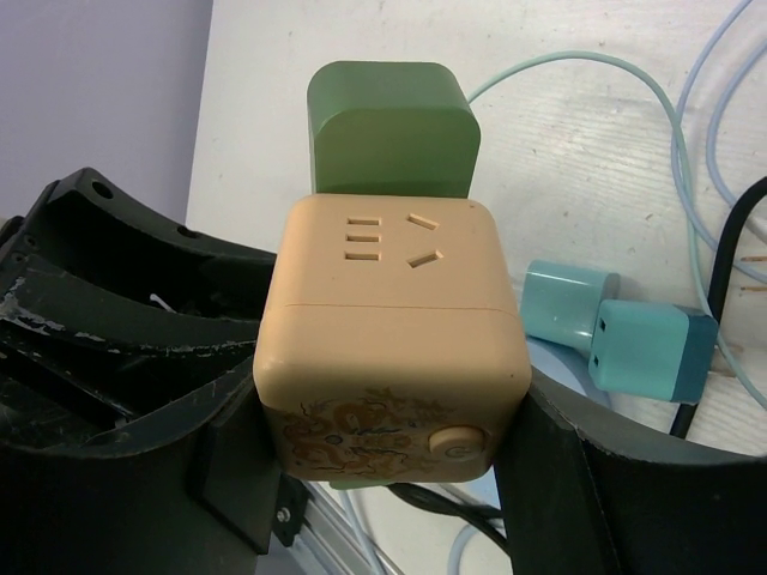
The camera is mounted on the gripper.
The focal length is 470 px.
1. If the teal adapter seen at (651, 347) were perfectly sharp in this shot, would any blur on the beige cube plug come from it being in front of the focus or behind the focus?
In front of the focus
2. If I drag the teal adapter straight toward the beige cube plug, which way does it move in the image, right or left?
Left
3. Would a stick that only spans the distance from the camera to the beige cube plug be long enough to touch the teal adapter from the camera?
No
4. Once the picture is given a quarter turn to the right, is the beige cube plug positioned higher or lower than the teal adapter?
Higher
